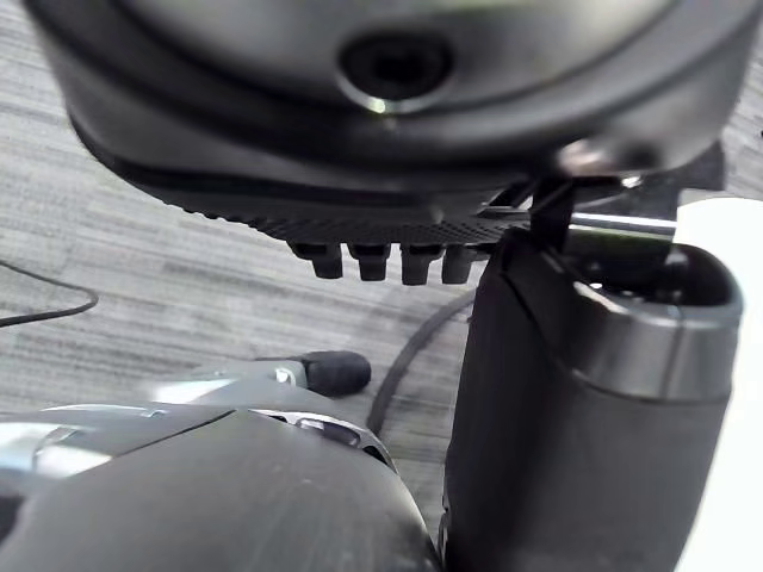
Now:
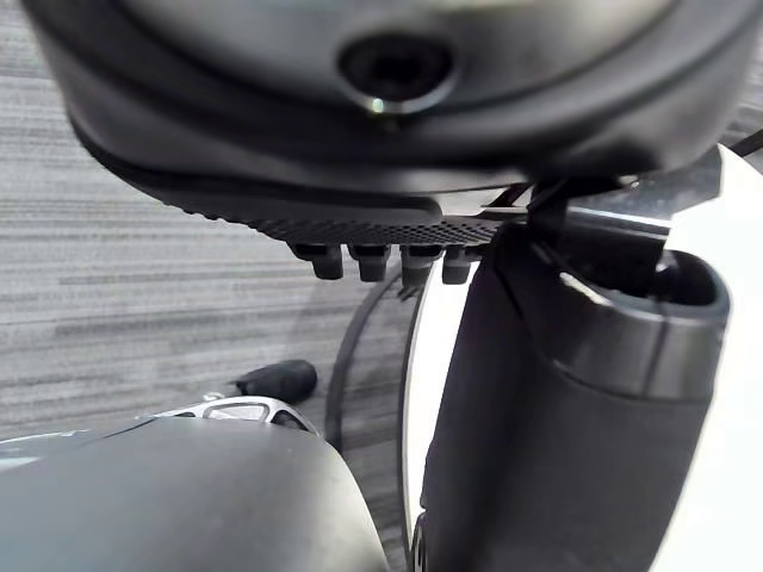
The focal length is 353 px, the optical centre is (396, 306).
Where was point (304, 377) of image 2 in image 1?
[360, 372]
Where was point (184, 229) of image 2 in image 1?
hidden
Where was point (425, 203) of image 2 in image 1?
on the gripper
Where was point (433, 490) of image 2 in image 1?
on the gripper
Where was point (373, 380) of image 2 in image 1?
[422, 396]
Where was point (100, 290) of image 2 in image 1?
[210, 239]
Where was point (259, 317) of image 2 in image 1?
[336, 304]
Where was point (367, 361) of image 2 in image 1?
[421, 376]
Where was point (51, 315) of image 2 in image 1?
[164, 249]
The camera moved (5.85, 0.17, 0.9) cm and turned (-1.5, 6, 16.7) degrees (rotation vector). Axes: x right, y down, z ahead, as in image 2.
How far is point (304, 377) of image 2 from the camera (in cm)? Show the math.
Same point in image 1: (360, 372)
Lens distortion: small
With the camera's turn undone = (360, 372) rotated by (1.5, -6, -16.7) degrees = (342, 376)
Disparity in x = 342 - 304 = 38 px
Pixels from centre = 342 - 396 = -54 px
Depth = (focal length · move right - pixels from centre · move ahead) / disparity = (353 · 5.85 - (-54) · 0.9) / 38 = (2065.05 - (-48.6)) / 38 = 2113.65 / 38 = 55.6 cm
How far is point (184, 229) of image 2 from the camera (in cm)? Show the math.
Same point in image 1: hidden, so can't triangulate
Estimated depth ≈ 54.6 cm
